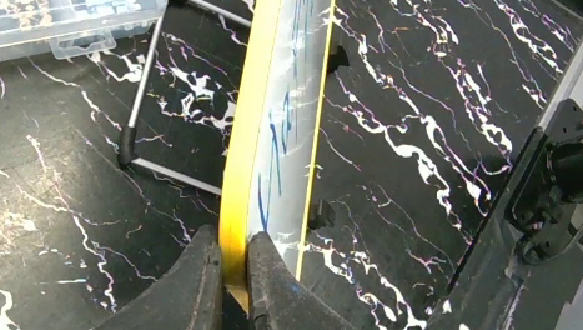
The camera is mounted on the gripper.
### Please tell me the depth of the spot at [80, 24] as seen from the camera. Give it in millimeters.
326 mm

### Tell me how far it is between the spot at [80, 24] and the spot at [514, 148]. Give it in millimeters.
454 mm

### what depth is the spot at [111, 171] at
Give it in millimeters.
362 mm

